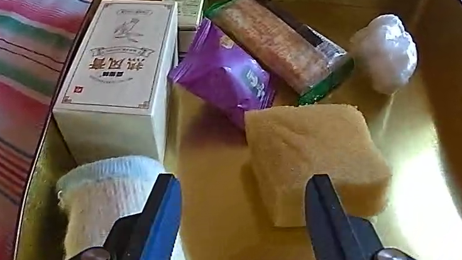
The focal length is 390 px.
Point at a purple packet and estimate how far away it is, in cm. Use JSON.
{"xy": [225, 75], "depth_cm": 22.2}
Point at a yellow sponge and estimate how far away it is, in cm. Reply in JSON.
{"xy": [313, 157], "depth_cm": 18.3}
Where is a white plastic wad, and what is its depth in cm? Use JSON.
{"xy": [386, 51], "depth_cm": 24.7}
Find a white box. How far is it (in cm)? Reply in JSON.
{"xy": [119, 75], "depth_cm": 19.0}
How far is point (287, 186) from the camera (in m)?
0.177
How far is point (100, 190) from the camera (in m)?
0.155
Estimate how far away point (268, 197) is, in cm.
19.0
